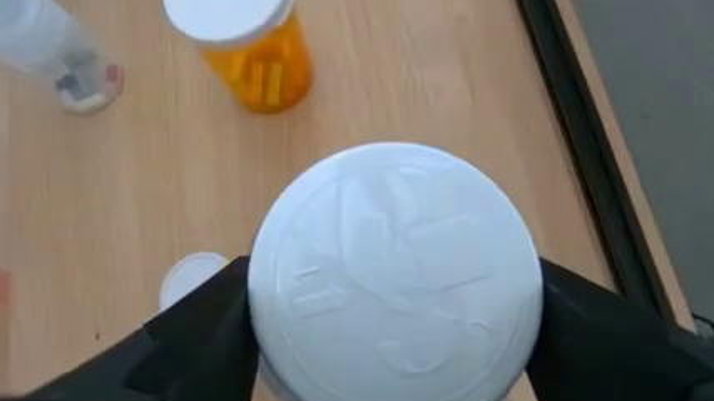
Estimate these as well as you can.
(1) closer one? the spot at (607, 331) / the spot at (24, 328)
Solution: Looks like the spot at (607, 331).
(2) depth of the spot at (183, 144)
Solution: Around 9.2 in.
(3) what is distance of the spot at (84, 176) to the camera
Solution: 9.3 in, roughly.
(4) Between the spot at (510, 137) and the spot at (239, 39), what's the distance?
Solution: Around 9.6 in.
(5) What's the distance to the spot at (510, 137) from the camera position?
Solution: It's about 14.7 in away.
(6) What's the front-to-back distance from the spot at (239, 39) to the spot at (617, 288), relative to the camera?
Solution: I'd say 6.4 in.
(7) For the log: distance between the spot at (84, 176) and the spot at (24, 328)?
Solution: 2.7 in or so.
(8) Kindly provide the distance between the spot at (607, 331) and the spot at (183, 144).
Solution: My estimate is 7.8 in.
